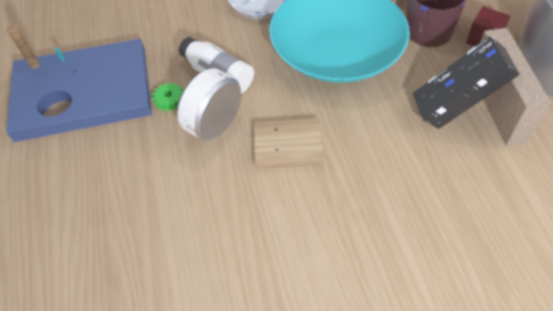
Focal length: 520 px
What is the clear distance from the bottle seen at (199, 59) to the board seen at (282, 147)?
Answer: 0.06 m.
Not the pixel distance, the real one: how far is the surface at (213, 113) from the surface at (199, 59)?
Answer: 0.11 m.
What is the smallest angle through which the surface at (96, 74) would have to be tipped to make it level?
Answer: 0 degrees.
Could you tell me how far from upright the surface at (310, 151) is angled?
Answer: 90 degrees.
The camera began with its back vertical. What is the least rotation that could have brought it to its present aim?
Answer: 56 degrees.
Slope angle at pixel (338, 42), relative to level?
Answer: 0 degrees.
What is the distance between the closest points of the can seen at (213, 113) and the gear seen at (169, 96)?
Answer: 0.04 m.
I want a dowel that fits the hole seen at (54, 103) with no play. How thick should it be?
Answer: 0.04 m.
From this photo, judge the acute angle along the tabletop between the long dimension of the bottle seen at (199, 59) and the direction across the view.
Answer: 39 degrees.
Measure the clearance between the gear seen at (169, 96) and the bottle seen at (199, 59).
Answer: 0.03 m.
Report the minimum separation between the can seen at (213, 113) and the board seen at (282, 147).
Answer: 0.03 m.
